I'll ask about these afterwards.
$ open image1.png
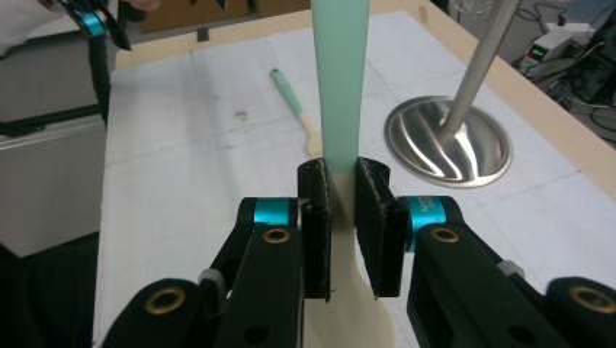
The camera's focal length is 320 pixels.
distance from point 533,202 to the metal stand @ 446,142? ~11 cm
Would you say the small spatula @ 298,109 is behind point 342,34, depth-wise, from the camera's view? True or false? True
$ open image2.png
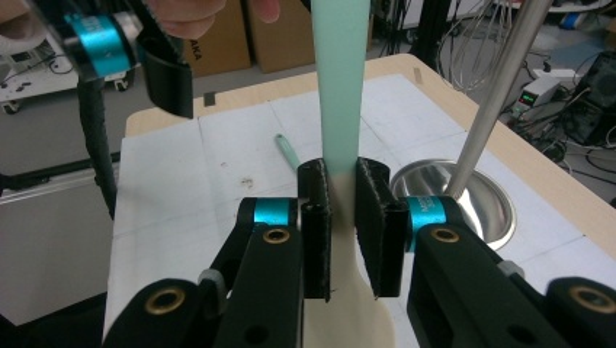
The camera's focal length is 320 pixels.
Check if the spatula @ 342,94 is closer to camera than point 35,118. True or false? True
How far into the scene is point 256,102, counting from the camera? ~57 cm
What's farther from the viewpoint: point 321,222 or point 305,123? Point 305,123
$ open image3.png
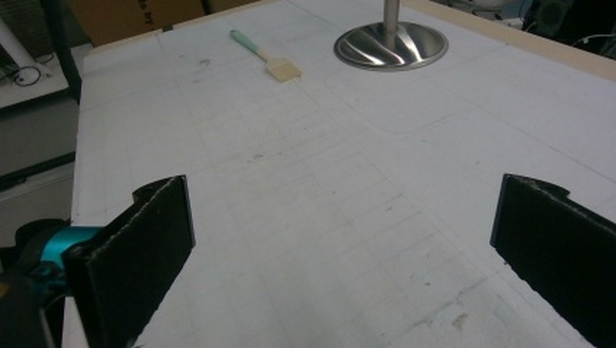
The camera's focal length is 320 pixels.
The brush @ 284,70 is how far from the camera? ~39 cm
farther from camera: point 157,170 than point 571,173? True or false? True
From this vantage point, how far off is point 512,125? ~28 cm
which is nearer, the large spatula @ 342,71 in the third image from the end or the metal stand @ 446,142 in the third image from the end The large spatula
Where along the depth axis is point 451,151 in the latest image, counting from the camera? ~26 cm
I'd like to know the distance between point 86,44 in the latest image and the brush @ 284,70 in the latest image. ~248 cm
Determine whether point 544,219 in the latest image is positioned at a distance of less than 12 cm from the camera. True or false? True
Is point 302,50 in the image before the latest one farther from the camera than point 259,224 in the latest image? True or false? True
